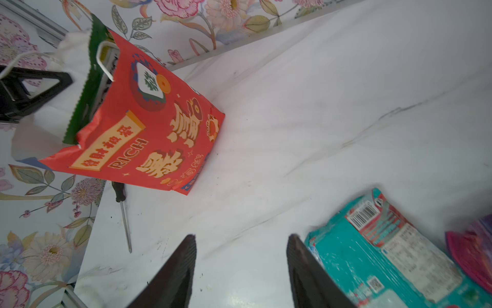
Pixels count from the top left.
Horizontal centring check: should the bag near (149, 138) move left or right, with the camera held still?
right
To get to the teal packet, must the bag near (149, 138) move right or left in the picture?
right
Up or down in the image: which way must the bag near (149, 138) move to reach the teal packet?
down
Does pushing the gripper 4.4 in ahead make its fingertips undershoot the bag near (149, 138)? Answer yes or no.
Yes
